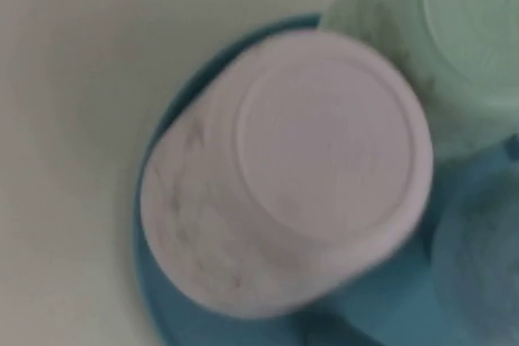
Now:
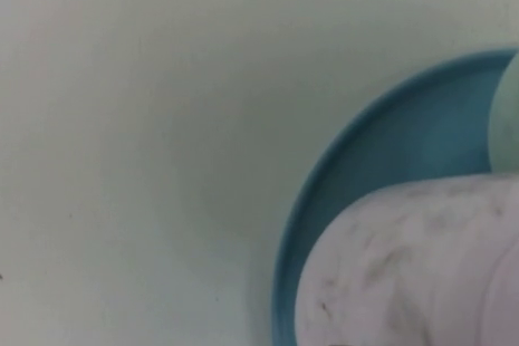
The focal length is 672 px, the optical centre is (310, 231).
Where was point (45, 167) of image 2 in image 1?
out of view
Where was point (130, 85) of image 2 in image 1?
[18, 18]
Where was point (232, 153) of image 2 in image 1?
[108, 86]
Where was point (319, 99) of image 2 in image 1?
[189, 47]
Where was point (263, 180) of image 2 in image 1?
[135, 111]
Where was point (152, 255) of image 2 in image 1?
[29, 168]
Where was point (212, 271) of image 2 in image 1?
[84, 187]
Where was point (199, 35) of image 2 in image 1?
out of view
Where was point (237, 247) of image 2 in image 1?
[108, 168]
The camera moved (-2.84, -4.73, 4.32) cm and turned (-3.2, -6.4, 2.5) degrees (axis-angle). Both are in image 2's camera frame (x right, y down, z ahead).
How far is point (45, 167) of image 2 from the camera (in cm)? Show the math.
Match in image 1: out of view, so can't triangulate
Depth by eye ≈ 25.0 cm
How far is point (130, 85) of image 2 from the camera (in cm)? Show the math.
Match in image 1: (18, 18)
Lens distortion: small
Corrected for the turn = (18, 18) rotated by (3.2, 6.4, -2.5) degrees = (90, -3)
Parallax in y = -3 - 85 = -88 px
Pixels from centre = -3 - 231 = -234 px
Depth = (focal length * move down - pixels from centre * move ahead) / parallax = (672 * (-4.73) - (-234) * 4.32) / (-88) = (-3178.56 - (-1010.88)) / (-88) = -2167.68 / (-88) = 24.6 cm
